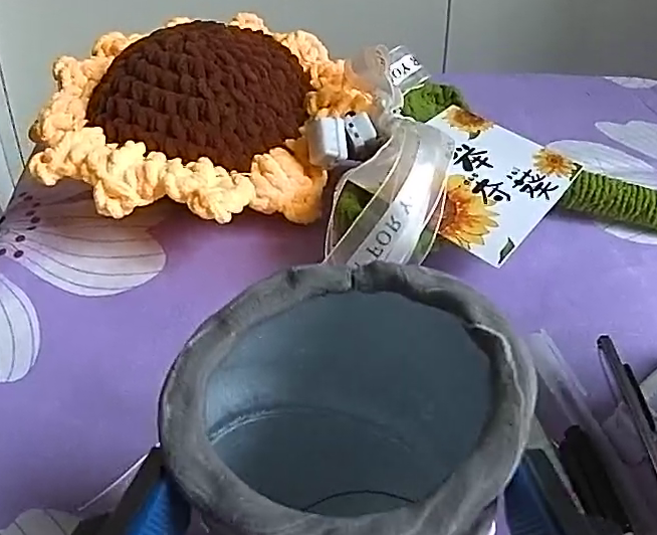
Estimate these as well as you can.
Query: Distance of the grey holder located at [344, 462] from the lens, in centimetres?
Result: About 15.3 centimetres.
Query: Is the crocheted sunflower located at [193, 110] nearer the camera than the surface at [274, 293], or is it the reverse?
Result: It looks like the surface at [274, 293] is nearer.
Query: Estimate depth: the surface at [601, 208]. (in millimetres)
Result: Approximately 324 millimetres.
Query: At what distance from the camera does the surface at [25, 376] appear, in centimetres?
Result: It's 24.2 centimetres away.
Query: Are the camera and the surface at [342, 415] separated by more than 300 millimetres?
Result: No
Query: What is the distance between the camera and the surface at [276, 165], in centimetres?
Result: Roughly 30.9 centimetres from the viewpoint.
